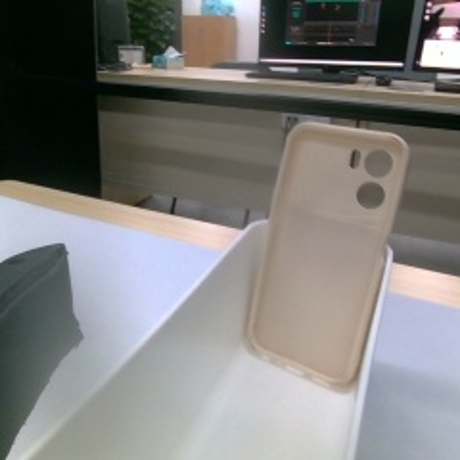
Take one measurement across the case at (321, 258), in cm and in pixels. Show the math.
Real span ≈ 17.1 cm
Edge pixels: (295, 371), (352, 129)
Span in the image = sqrt((352 - 295)^2 + (371 - 129)^2) = 249 px
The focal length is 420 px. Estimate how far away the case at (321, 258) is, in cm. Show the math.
Distance = focal length * real span / span in the image = 420 * 17.1 / 249 = 28.8 cm
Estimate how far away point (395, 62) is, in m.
1.57
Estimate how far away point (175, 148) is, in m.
1.71
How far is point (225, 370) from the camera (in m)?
0.29
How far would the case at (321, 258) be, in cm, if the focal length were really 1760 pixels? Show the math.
Distance = focal length * real span / span in the image = 1760 * 17.1 / 249 = 120.9 cm
